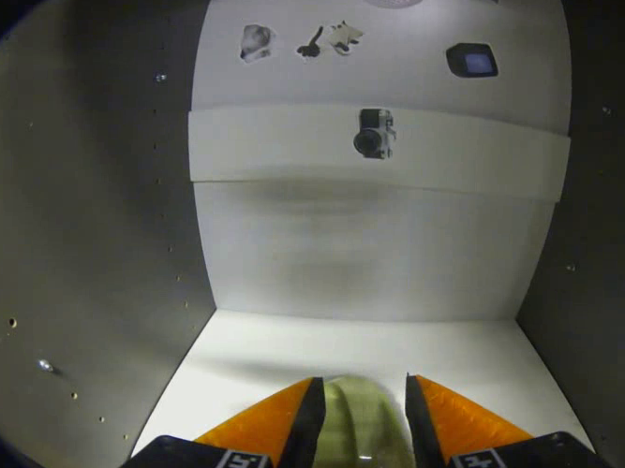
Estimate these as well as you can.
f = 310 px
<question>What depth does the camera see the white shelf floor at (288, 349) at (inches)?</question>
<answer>~10.0 in.</answer>
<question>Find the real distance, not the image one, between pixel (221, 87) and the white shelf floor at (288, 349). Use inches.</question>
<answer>~10.3 in.</answer>
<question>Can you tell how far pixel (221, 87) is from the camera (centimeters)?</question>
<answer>~22.2 cm.</answer>
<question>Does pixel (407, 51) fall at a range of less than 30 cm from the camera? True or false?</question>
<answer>True.</answer>
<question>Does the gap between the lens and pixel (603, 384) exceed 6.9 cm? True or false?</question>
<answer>True.</answer>
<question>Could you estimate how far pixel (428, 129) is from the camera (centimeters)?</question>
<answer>~21.1 cm.</answer>
